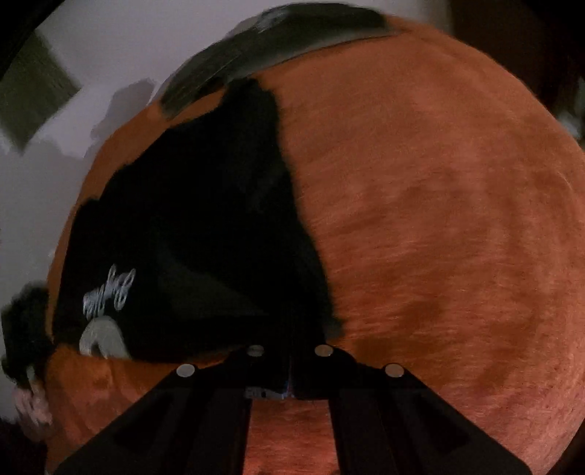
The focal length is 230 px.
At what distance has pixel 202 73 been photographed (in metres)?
0.348

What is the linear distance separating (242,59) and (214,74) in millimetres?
67

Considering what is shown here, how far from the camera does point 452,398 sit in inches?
3.78

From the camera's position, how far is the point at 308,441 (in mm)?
122

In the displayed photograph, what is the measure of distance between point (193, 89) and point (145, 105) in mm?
651

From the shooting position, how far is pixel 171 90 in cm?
37.5

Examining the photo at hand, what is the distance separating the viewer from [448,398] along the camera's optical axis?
98mm

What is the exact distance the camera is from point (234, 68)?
0.329m

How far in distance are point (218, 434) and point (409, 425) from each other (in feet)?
0.175

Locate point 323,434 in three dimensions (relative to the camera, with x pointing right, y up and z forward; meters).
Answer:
(0.022, -0.136, 0.121)

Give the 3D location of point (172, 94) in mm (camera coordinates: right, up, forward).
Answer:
(-276, 348, 373)

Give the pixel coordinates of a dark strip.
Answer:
(274,44)

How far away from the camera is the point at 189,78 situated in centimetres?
35.9

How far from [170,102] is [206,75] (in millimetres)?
104

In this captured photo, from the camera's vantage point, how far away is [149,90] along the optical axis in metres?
0.656
